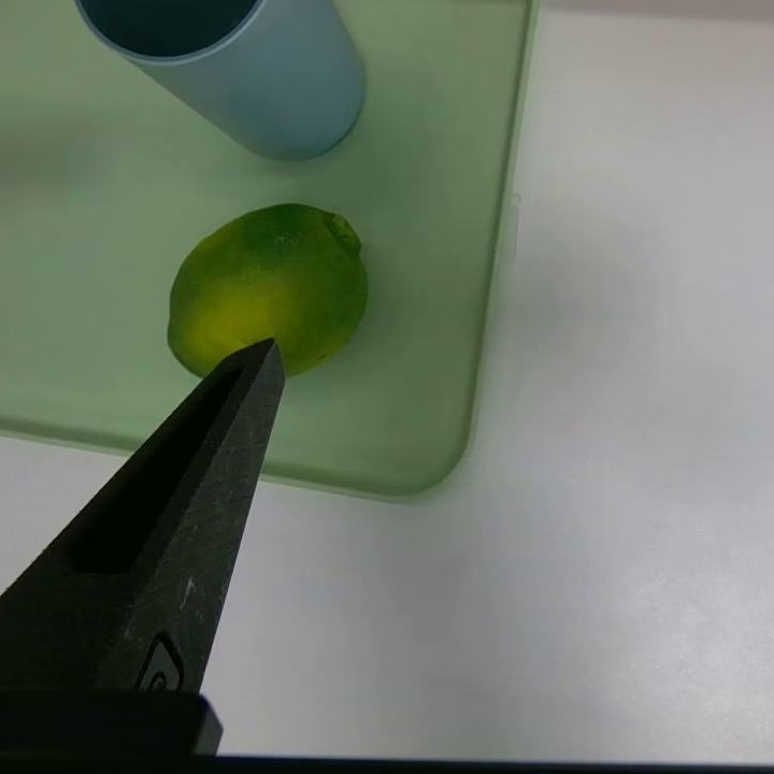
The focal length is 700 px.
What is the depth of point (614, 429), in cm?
30.2
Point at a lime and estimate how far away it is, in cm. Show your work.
Pixel: (271, 290)
Edges: (171, 289), (368, 289)
Apparent span = 368 - 171 = 197 px
Real span ~ 7.6 cm
Distance = focal length * real span / apparent span = 700 * 7.6 / 197 = 27.0 cm
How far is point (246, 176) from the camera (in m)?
0.33
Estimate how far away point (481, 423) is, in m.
0.31
